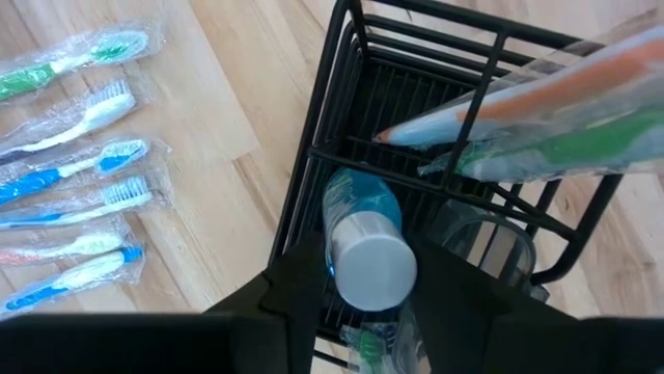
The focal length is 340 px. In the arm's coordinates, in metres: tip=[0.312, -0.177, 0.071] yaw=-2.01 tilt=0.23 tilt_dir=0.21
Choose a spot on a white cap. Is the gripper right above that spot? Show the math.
White cap: pixel (375, 263)
Spot straight below the gripper: (365, 245)
Error right in the image ≈ 0.004 m
Error up in the image ≈ 0.004 m
Image right, in the arm's axes = (cos(yaw), sin(yaw)) = (cos(-2.01), sin(-2.01)) = (-0.425, -0.905)
Image up, in the arm's axes = (-sin(yaw), cos(yaw)) = (0.905, -0.425)
Move = error right × image right + error up × image up = 0.004 × (-0.425, -0.905) + 0.004 × (0.905, -0.425) = (0.002, -0.005) m
New position = tip + move = (0.312, -0.177) + (0.002, -0.005) = (0.314, -0.182) m
Length of the move = √(0.002² + (-0.005)²) = 0.005 m
Lined up (within 0.02 m)? 0.005 < 0.02, so yes
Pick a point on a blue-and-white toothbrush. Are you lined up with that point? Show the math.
Blue-and-white toothbrush: pixel (86, 275)
Spot straight below the gripper: (365, 245)
Error right in the image ≈ -0.188 m
Error up in the image ≈ -0.060 m
Image right, in the arm's axes = (cos(yaw), sin(yaw)) = (cos(-2.01), sin(-2.01)) = (-0.425, -0.905)
Image up, in the arm's axes = (-sin(yaw), cos(yaw)) = (0.905, -0.425)
Move = error right × image right + error up × image up = -0.188 × (-0.425, -0.905) + (-0.060) × (0.905, -0.425) = (0.026, 0.196) m
New position = tip + move = (0.312, -0.177) + (0.026, 0.196) = (0.338, 0.019) m
Length of the move = √(0.026² + 0.196²) = 0.198 m
Lined up (within 0.02 m)? 0.198 ≥ 0.02, so no
